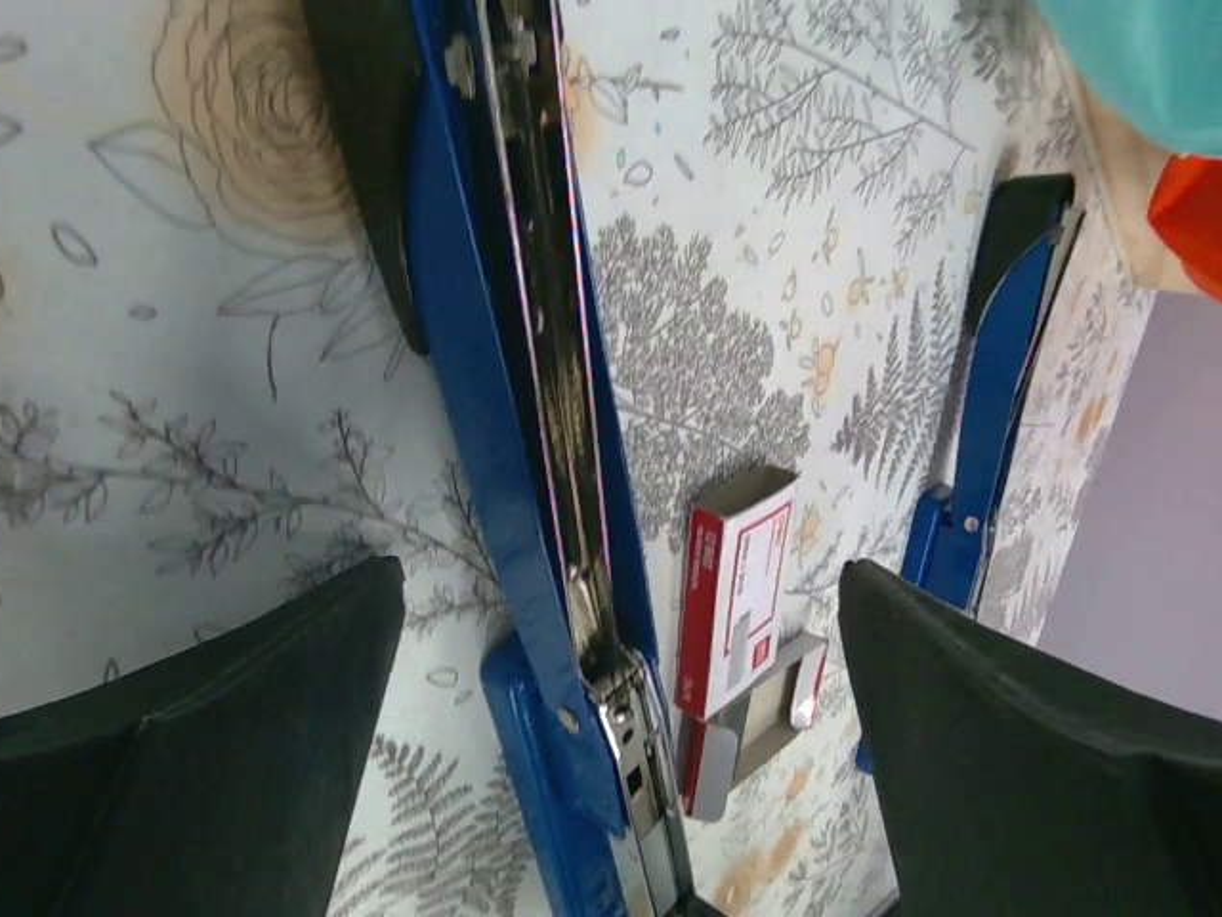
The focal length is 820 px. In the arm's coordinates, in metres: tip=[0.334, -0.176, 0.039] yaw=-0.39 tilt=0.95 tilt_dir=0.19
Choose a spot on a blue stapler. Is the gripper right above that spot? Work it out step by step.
Blue stapler: pixel (440, 67)
Going straight down, the gripper lands at: (588, 556)
Offset right in the image ~ -0.021 m
Offset up in the image ~ 0.082 m
Image right, in the arm's axes = (cos(yaw), sin(yaw)) = (cos(-0.39), sin(-0.39)) = (0.925, -0.380)
Image up, in the arm's axes = (-sin(yaw), cos(yaw)) = (0.380, 0.925)
Move = offset right * image right + offset up * image up = -0.021 * (0.925, -0.380) + 0.082 * (0.380, 0.925) = (0.012, 0.084) m
Target = tip + move = (0.334, -0.176) + (0.012, 0.084) = (0.346, -0.092) m
Distance to move = sqrt(0.012**2 + 0.084**2) = 0.085 m
Lined up (within 0.02 m)? 0.085 >= 0.02, so no
